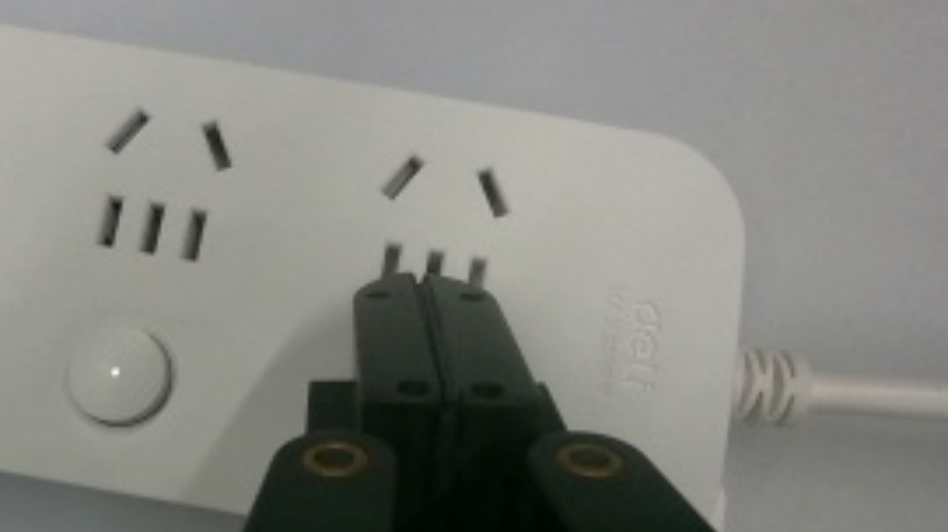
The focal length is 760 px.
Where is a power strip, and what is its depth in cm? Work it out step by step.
Pixel: (5, 246)
Edge pixels: (129, 493), (201, 61)
Apparent size = sqrt((201 - 129)^2 + (493 - 61)^2) = 438 px
True size ≈ 6.7 cm
Distance from the camera = focal length * true size / apparent size = 760 * 6.7 / 438 = 11.6 cm
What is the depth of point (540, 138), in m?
0.117
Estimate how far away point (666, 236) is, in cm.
11.5
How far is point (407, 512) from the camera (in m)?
0.085
